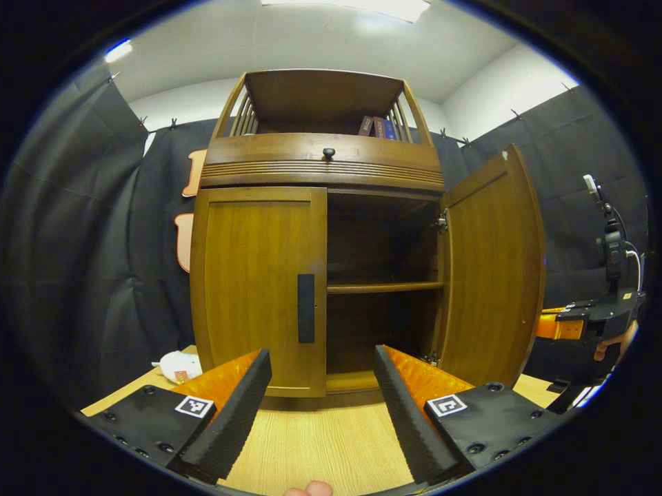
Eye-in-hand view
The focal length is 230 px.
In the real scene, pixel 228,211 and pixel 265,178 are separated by 10 cm, point to point.
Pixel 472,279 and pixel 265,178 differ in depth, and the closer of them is pixel 472,279.
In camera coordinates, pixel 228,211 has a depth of 39 cm.
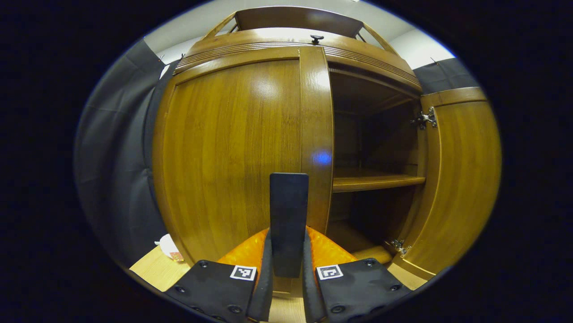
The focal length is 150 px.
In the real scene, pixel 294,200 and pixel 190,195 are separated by 18 cm, point to point.
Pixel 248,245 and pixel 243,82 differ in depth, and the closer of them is pixel 248,245.
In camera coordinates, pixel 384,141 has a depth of 33 cm.
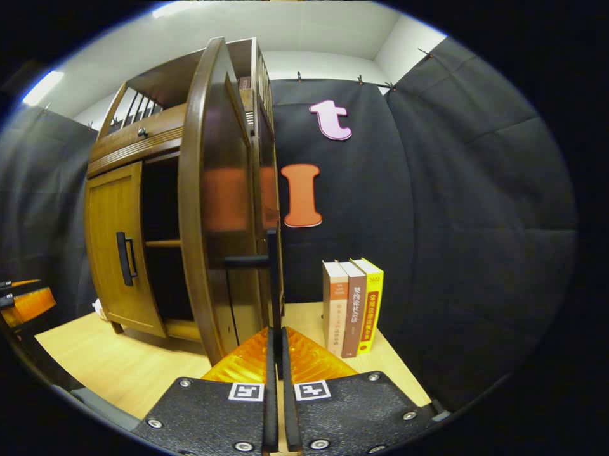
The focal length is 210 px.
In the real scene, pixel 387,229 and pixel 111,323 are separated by 124 cm, point to point.
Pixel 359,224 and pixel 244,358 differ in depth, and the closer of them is pixel 244,358.
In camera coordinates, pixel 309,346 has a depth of 10 cm.
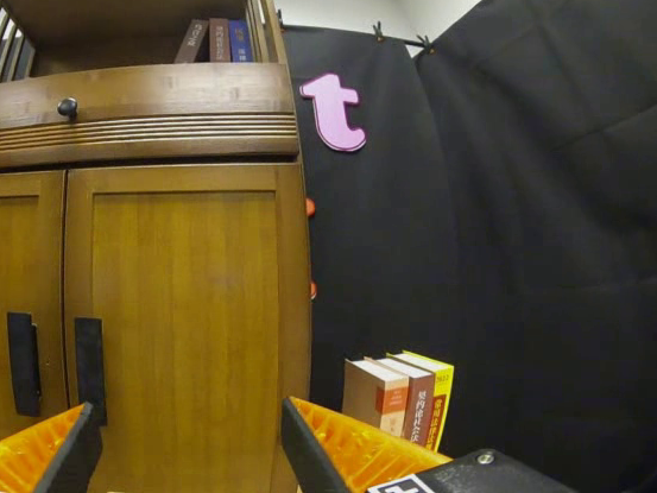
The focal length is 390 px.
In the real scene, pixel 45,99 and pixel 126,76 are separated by 12 cm, point to point.
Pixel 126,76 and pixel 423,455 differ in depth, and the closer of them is pixel 423,455.
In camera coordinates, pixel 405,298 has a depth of 109 cm.
